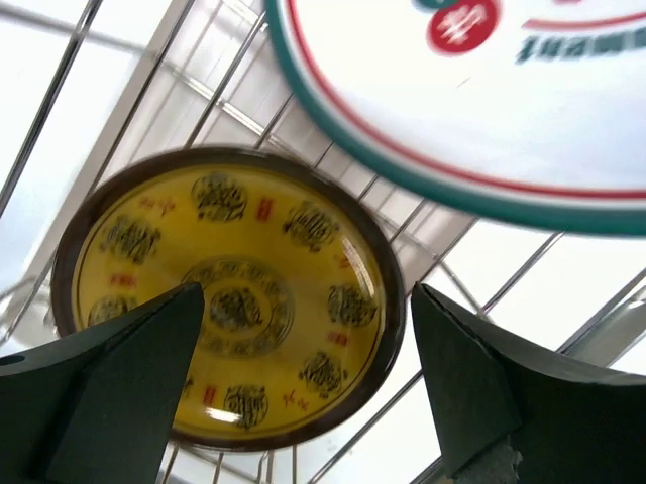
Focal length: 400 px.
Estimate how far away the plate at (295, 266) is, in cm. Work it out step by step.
True size ≈ 15.0 cm
Edge pixels: (110, 179), (361, 405)
Size in the image = sqrt((361 - 110)^2 + (405 - 179)^2) = 338 px
Distance from the camera = focal length * true size / size in the image = 400 * 15.0 / 338 = 17.8 cm
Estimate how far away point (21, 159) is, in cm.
21.9
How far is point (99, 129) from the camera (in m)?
0.215
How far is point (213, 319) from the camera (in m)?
0.186
